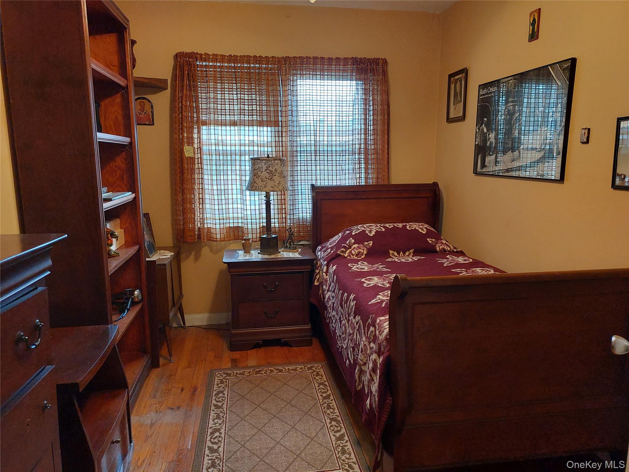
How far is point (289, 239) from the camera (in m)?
3.189
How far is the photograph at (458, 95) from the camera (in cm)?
323.8
